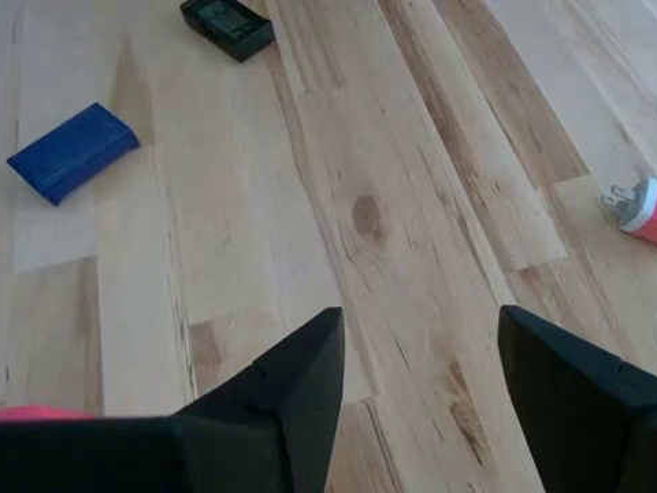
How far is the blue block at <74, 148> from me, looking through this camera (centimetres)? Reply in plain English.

Along the camera's viewing axis, the blue block at <74, 148> is 26.3 centimetres out.

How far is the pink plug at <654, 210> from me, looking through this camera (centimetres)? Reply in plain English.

Along the camera's viewing axis, the pink plug at <654, 210> is 25.2 centimetres out.

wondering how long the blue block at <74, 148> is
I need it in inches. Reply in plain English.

Based on the photo, the length of the blue block at <74, 148> is estimated at 2.4 inches.

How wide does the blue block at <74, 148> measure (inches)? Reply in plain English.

To grasp the blue block at <74, 148>, the gripper must open about 1.5 inches.

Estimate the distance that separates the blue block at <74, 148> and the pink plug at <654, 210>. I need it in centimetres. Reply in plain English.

The straight-line distance between the blue block at <74, 148> and the pink plug at <654, 210> is 34.3 centimetres.

